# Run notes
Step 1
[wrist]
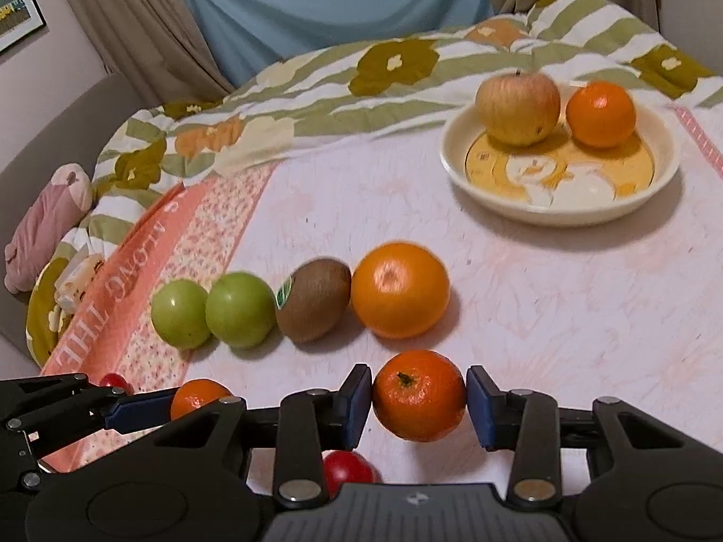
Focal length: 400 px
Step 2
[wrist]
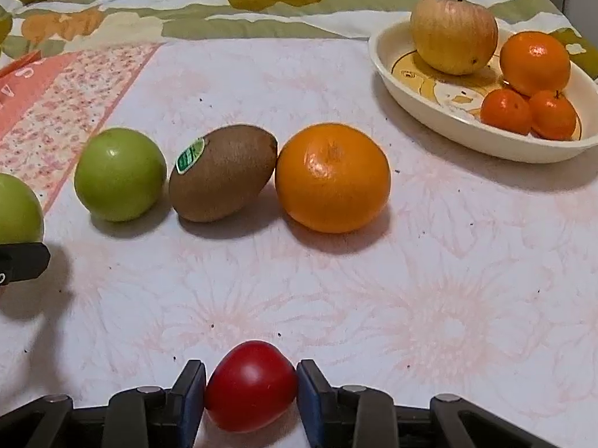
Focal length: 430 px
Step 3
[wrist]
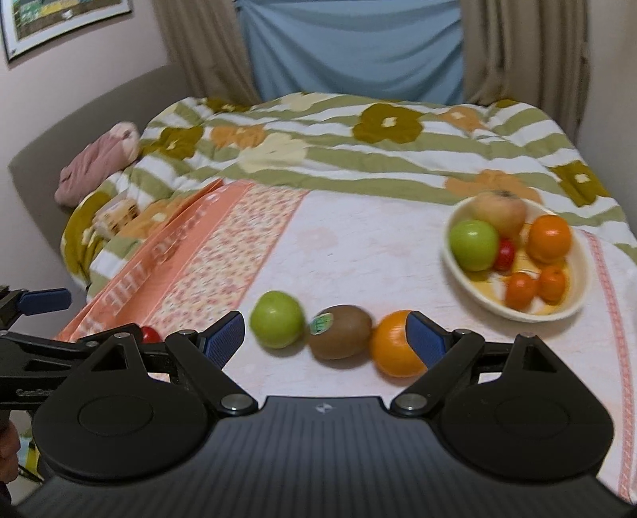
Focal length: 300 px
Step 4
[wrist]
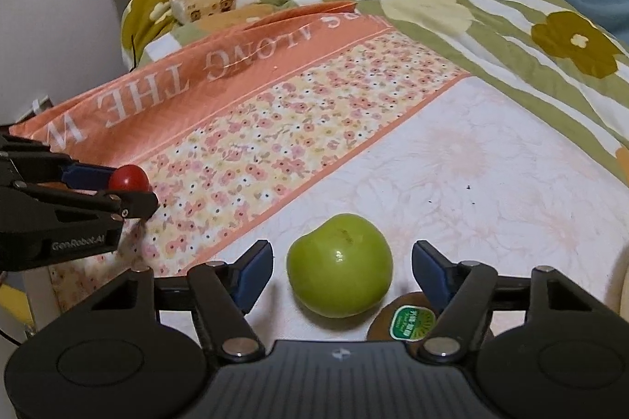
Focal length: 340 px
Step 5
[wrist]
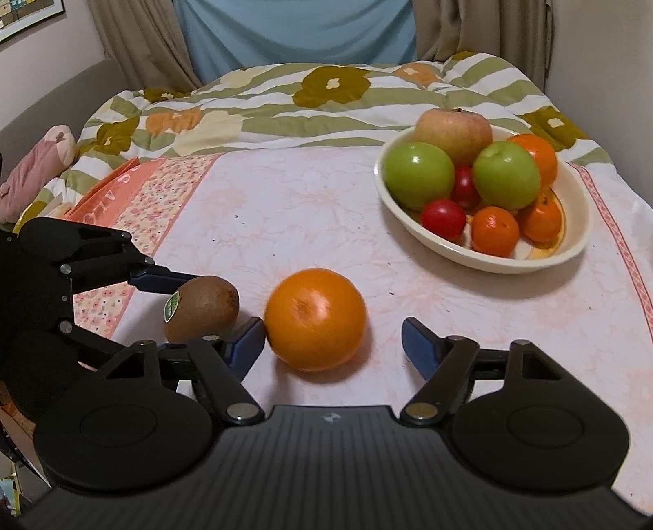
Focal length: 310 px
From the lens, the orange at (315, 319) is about 5.2 in away.
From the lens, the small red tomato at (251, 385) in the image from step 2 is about 5.4 in away.
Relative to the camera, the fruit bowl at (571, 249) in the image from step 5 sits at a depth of 6.3 in.
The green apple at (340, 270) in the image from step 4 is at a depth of 5.9 in.
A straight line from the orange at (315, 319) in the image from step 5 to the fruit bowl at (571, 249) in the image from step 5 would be 7.0 in long.
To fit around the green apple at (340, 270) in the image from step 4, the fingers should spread 2.1 in.
